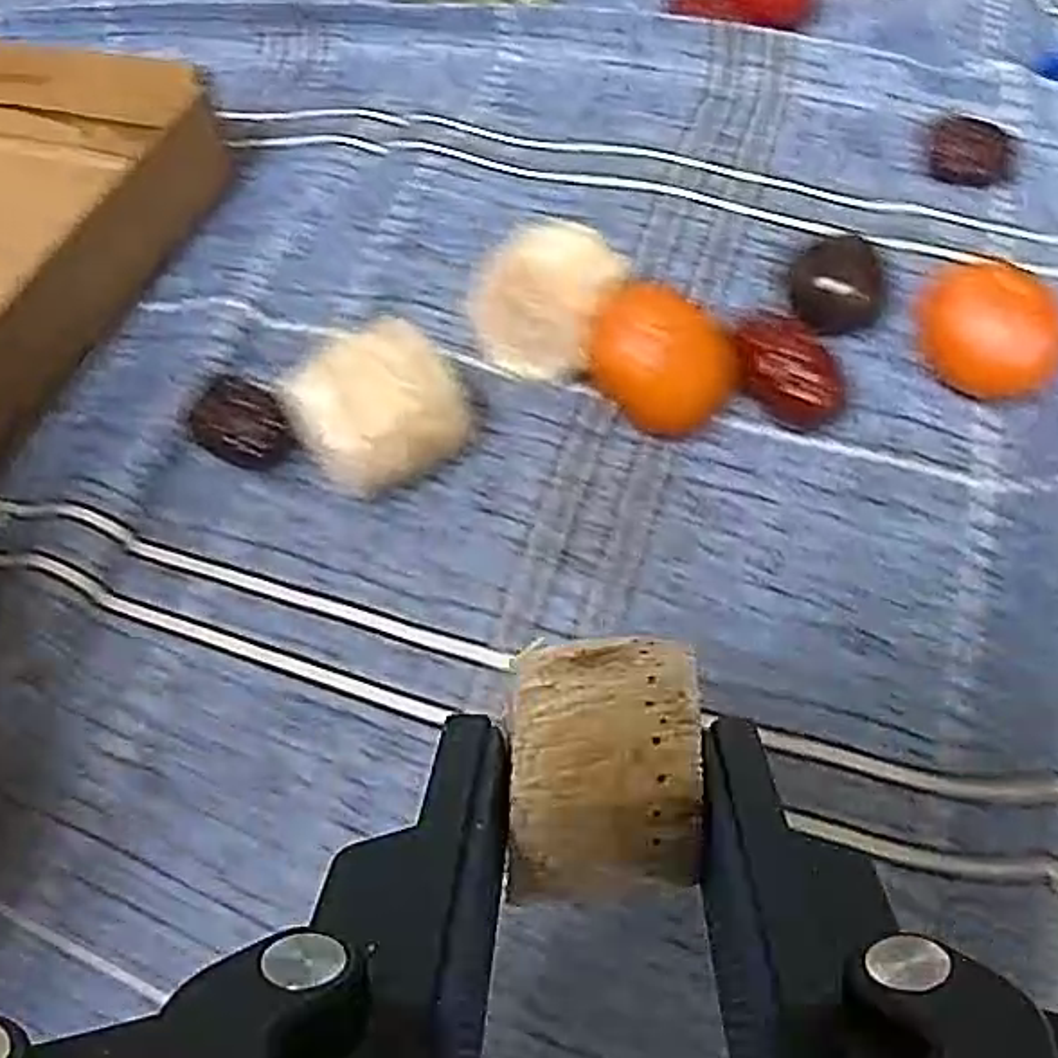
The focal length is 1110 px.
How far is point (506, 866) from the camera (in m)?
0.105
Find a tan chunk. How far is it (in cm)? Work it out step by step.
Location: (603, 769)
Edges: (601, 640), (610, 890)
Size in the image = √((610 − 601)² + (890 − 640)²) = 250 px
True size ≈ 2.5 cm
Distance from the camera = focal length × true size ÷ size in the image = 1110 × 2.5 ÷ 250 = 11.1 cm
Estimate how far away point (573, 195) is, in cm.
29.6
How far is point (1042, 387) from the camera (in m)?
0.241
